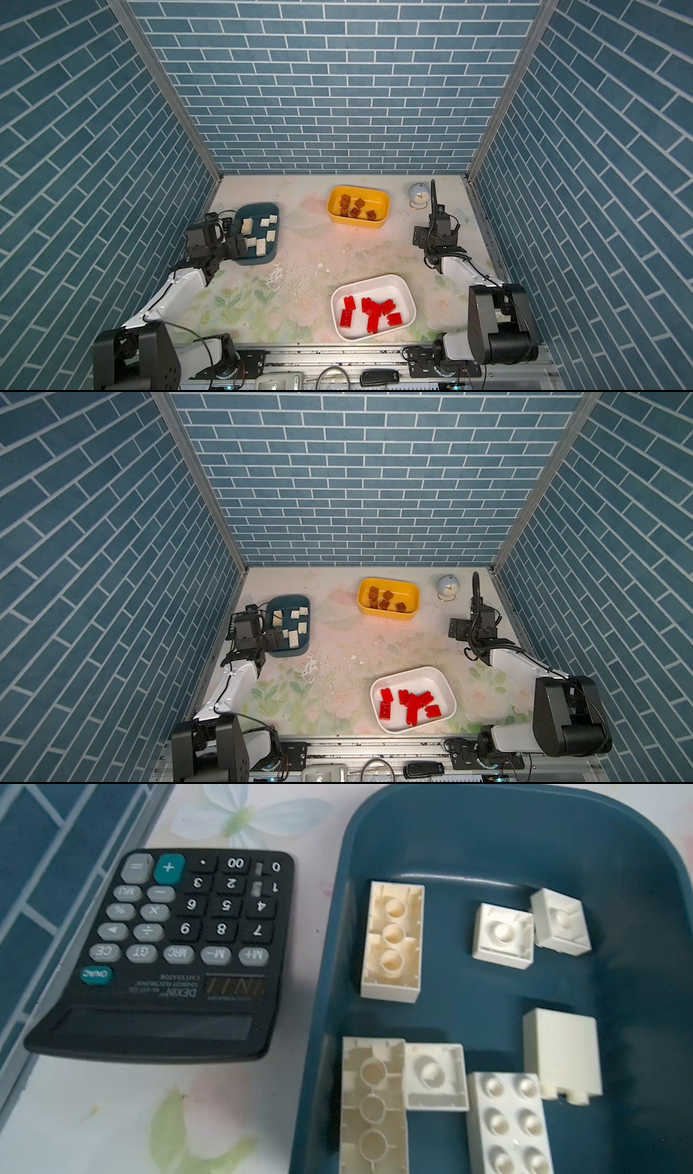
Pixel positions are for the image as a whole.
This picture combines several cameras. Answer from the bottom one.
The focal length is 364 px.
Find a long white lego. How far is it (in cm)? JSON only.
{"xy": [511, 1138], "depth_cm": 17.1}
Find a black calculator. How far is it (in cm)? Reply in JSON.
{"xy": [186, 950], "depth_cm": 20.6}
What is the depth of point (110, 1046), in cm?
17.2
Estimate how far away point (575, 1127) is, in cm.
19.3
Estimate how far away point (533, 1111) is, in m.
0.175
